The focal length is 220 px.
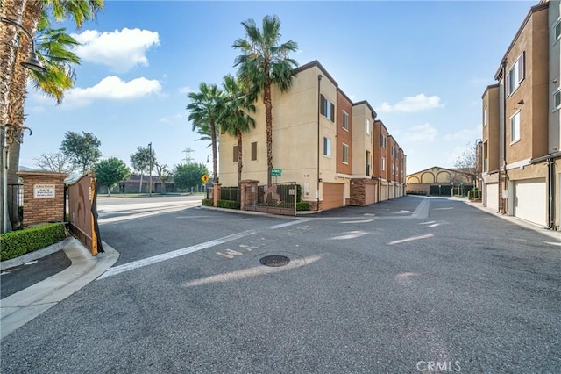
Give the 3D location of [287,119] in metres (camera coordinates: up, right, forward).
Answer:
(5.26, 0.58, 17.56)

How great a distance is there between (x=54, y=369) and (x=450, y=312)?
196 inches

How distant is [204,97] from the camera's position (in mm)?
21656

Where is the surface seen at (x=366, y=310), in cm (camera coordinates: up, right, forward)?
(-184, 129, 335)

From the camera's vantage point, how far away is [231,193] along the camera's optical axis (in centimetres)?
2069

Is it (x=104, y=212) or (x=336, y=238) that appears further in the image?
(x=104, y=212)

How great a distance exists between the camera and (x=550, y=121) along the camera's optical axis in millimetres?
10320

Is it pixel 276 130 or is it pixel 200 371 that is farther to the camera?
pixel 276 130

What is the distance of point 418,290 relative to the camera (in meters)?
4.02

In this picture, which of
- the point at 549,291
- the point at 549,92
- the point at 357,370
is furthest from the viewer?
the point at 549,92

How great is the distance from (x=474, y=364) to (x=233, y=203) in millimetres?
17598

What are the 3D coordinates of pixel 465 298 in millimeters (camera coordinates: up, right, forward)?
(-1846, 3071, 3725)

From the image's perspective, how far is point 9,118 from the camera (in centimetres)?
747

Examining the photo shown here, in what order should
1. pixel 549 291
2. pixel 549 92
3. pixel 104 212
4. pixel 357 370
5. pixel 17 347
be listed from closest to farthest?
pixel 357 370
pixel 17 347
pixel 549 291
pixel 549 92
pixel 104 212

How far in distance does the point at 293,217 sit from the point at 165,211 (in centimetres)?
1064

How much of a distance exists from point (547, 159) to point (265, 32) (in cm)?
1721

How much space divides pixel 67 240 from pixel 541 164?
1955 centimetres

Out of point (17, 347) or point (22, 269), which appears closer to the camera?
point (17, 347)

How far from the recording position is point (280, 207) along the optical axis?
1557 cm

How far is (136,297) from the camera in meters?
3.88

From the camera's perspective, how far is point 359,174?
21359 mm

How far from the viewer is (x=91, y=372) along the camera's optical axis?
2.28 m

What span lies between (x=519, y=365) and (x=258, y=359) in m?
2.69
